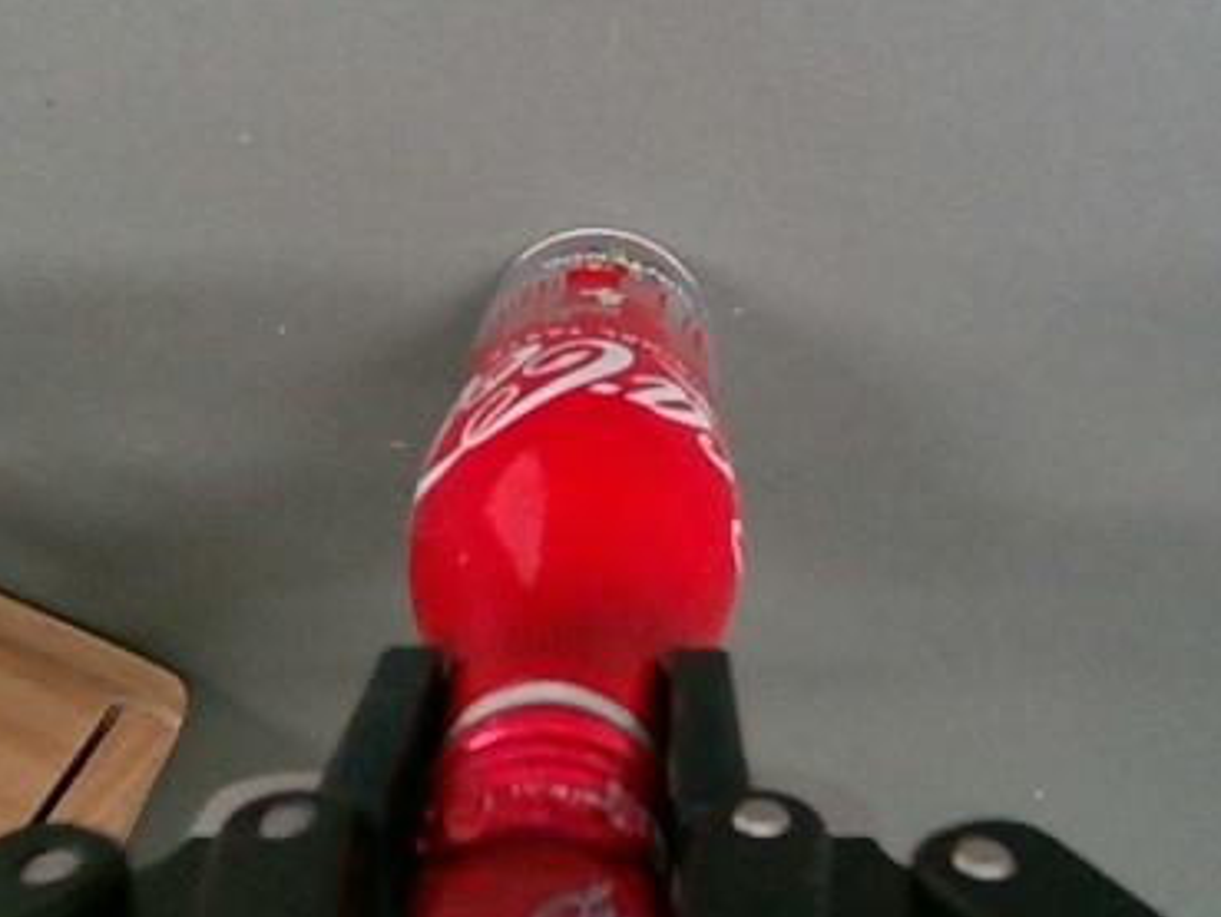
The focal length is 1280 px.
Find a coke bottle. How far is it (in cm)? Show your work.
Location: (567, 484)
Endpoints: (415, 619), (715, 646)
Apparent size = sqrt((715 - 415)^2 + (646 - 619)^2) = 301 px
True size ≈ 3.9 cm
Distance = focal length * true size / apparent size = 1280 * 3.9 / 301 = 16.6 cm
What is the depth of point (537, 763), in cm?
12.4
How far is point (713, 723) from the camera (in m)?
0.128
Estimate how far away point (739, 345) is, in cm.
30.3
